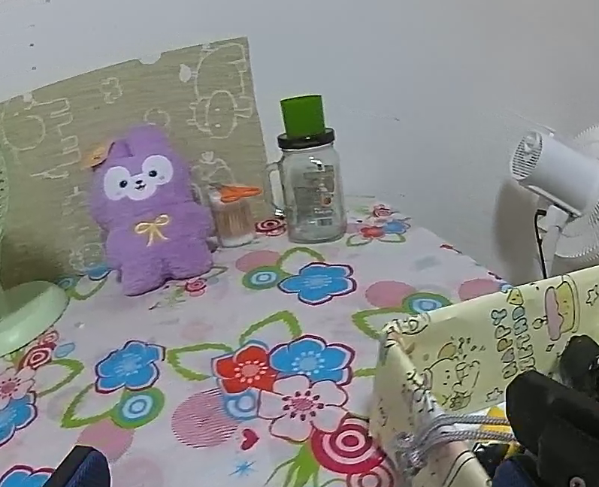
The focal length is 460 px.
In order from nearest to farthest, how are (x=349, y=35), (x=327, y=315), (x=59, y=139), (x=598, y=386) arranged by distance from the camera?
(x=598, y=386) < (x=327, y=315) < (x=59, y=139) < (x=349, y=35)

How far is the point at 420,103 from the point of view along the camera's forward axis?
746mm

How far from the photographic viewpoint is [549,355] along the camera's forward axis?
276 millimetres

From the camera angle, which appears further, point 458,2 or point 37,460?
point 458,2

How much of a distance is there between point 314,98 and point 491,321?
385mm

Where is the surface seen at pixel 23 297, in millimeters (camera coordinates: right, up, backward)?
(-378, -61, -552)

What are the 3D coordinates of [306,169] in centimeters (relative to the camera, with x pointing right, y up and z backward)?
(0.8, 9.3, -57.4)

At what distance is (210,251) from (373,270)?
0.208 meters

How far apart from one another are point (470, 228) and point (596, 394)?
688 mm

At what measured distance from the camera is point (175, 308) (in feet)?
1.654

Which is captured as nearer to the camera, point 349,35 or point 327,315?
point 327,315

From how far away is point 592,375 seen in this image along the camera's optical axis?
22.0 cm

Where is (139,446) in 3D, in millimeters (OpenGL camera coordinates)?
(-123, -151, -313)

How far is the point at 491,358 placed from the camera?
0.264 meters

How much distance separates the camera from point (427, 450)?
171 millimetres

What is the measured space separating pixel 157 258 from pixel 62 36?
13.86 inches

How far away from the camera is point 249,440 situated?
1.011 ft

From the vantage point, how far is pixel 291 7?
0.631m

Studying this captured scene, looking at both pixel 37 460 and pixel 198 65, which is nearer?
pixel 37 460

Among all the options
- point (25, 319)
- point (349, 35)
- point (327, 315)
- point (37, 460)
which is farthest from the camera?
point (349, 35)

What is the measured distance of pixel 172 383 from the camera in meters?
0.382

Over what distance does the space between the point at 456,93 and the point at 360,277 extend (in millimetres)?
452

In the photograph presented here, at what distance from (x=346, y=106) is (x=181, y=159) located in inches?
10.86
